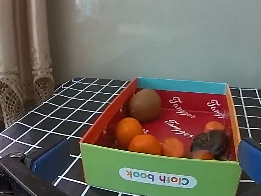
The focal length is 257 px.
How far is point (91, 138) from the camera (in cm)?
27.9
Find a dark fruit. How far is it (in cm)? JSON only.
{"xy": [210, 141], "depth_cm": 31.3}
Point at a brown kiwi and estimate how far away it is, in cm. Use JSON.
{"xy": [145, 105], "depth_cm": 41.2}
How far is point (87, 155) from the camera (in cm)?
25.3
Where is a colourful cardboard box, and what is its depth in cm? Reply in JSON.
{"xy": [160, 179], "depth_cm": 24.2}
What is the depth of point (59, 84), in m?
0.740
